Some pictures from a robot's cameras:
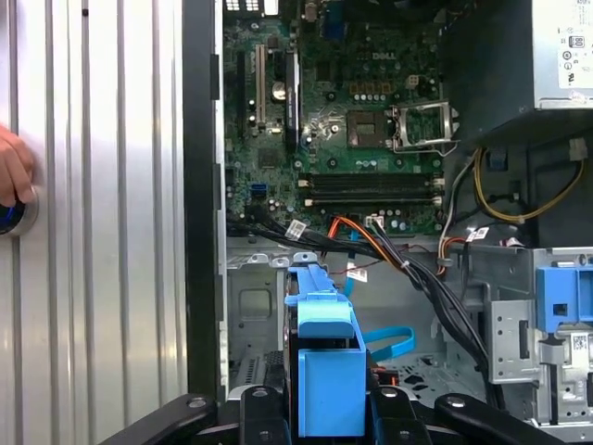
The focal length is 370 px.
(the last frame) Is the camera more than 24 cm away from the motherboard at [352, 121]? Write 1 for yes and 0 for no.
1

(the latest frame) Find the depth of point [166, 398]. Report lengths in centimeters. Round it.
42 cm

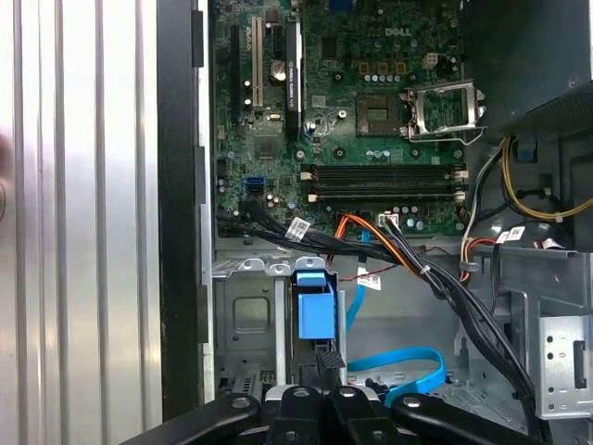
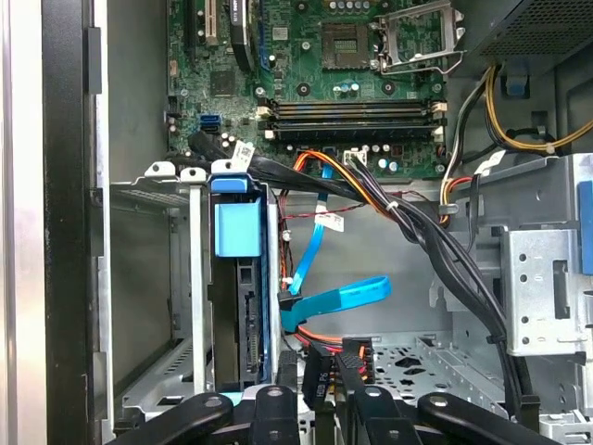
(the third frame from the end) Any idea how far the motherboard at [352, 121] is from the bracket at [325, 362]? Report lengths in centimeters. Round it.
34 cm

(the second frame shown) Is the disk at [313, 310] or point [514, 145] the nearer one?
The disk at [313, 310]

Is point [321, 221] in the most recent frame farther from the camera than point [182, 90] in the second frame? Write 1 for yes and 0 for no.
1

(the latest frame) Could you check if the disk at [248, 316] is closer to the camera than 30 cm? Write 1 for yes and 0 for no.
1

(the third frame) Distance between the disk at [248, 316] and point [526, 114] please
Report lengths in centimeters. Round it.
32 cm

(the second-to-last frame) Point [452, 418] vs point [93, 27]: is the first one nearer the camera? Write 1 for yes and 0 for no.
1

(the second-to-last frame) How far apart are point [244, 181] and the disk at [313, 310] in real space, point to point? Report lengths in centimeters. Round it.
18 cm

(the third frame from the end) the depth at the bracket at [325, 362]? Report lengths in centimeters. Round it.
11 cm

